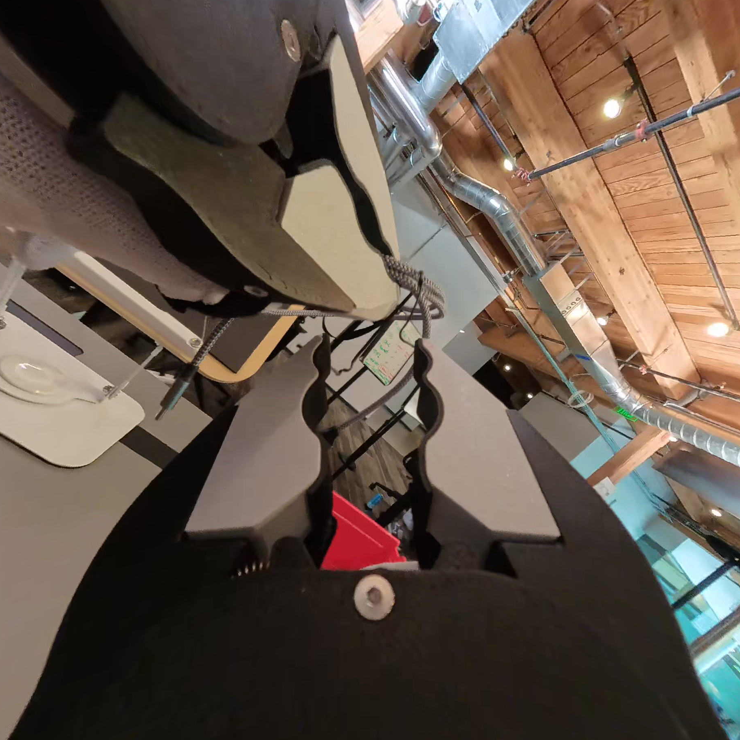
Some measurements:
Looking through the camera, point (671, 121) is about 1630 millimeters away.
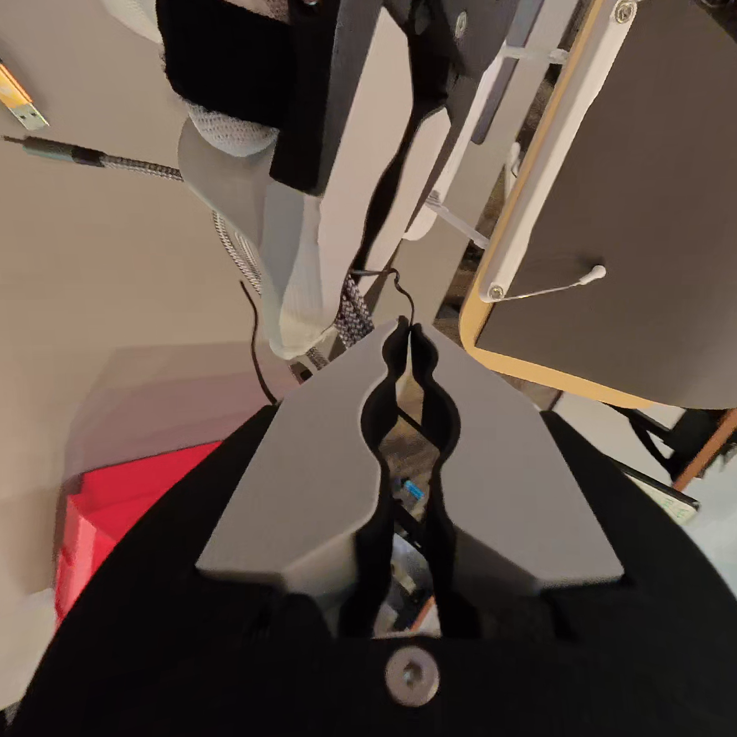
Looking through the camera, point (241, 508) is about 75 millimeters away.
